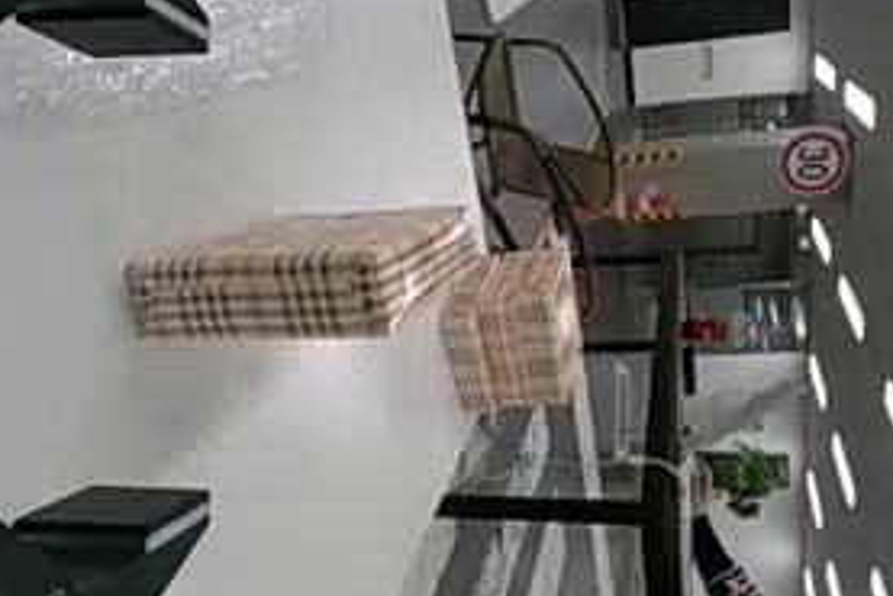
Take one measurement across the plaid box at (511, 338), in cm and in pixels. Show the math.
Actual size ≈ 13.1 cm
Edges: (505, 257), (517, 404)
Apparent size = √((517 − 505)² + (404 − 257)²) = 147 px
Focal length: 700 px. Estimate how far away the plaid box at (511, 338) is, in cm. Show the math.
Distance from the camera = focal length × actual size / apparent size = 700 × 13.1 / 147 = 62.4 cm
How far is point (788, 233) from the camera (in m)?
8.446
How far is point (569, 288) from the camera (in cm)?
63.8
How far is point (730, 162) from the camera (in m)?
6.456
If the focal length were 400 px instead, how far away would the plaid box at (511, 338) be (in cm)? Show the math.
Distance from the camera = focal length × actual size / apparent size = 400 × 13.1 / 147 = 35.6 cm
